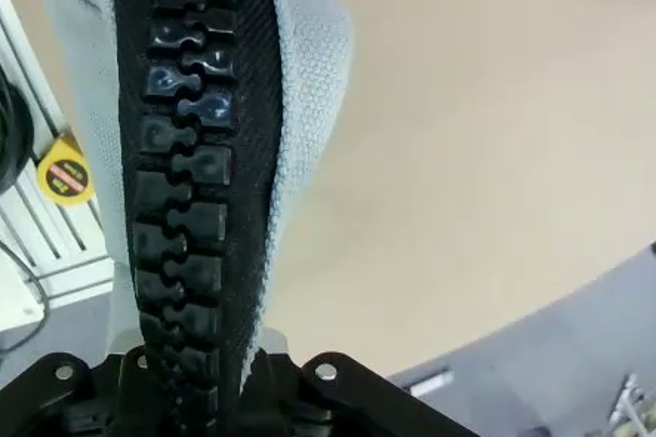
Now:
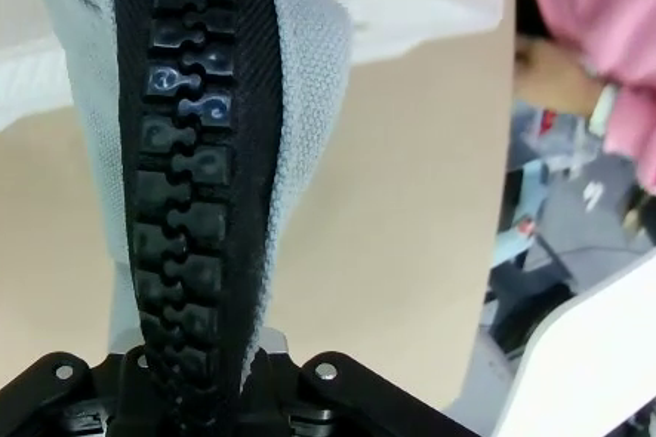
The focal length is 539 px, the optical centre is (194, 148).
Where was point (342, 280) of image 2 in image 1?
[627, 35]
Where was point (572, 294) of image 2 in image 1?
out of view
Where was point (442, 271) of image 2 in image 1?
out of view
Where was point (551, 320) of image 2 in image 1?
out of view
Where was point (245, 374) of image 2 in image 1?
on the gripper
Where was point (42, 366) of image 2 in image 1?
on the gripper
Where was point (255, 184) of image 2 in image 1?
on the gripper
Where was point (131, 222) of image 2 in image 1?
on the gripper
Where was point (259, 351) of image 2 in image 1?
on the gripper
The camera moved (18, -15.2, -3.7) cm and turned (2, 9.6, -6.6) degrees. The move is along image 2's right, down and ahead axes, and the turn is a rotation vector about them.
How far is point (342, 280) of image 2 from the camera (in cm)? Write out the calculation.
Same point in image 1: (627, 35)
Lens distortion: too large to triangulate
Depth by eye ~ 42.8 cm
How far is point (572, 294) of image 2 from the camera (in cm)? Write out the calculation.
Same point in image 1: out of view, so can't triangulate
Depth by eye ~ 120.8 cm
